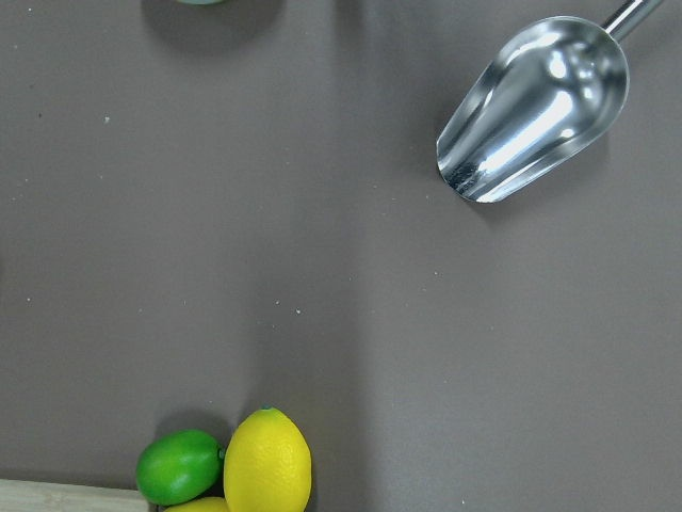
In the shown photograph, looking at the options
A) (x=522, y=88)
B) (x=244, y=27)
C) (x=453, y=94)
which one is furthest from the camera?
(x=244, y=27)

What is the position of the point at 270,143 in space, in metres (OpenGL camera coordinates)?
(-0.063, 0.096, -0.428)

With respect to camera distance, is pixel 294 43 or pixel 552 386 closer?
pixel 552 386

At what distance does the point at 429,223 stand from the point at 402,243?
0.03 meters

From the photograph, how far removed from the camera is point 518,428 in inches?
15.35

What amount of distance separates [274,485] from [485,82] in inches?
13.40

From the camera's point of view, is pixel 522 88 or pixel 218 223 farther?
pixel 218 223

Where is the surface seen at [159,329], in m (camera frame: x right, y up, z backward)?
(-0.161, -0.066, -0.432)

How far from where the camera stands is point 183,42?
0.44 m

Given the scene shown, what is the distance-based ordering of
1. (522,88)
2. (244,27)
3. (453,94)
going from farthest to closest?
(244,27)
(453,94)
(522,88)

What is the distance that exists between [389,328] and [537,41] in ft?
0.81

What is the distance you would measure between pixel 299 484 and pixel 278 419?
0.162 feet

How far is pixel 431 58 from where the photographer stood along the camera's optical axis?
41.4 centimetres

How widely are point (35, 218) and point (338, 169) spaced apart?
284mm

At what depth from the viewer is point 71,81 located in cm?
45.6

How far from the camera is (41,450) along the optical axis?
441 millimetres

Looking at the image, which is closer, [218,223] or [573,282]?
[573,282]

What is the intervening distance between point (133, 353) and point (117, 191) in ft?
0.48

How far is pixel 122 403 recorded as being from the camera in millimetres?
433

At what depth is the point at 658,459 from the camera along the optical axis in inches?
14.78

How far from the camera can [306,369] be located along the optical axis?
0.41m

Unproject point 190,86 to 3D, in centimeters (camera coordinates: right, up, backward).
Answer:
(-13.6, 15.0, -44.1)

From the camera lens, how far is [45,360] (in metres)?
0.45
